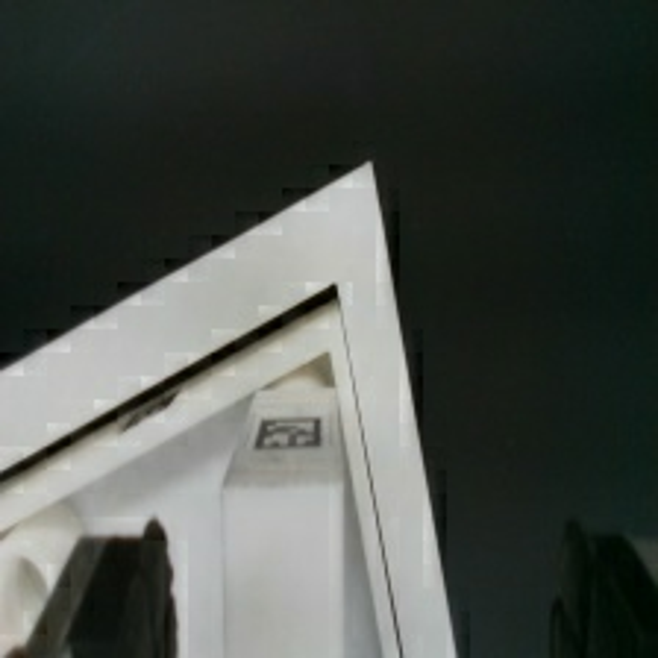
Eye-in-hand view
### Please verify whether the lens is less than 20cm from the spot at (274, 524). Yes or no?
yes

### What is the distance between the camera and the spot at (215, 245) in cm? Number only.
20

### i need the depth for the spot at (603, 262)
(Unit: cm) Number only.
20

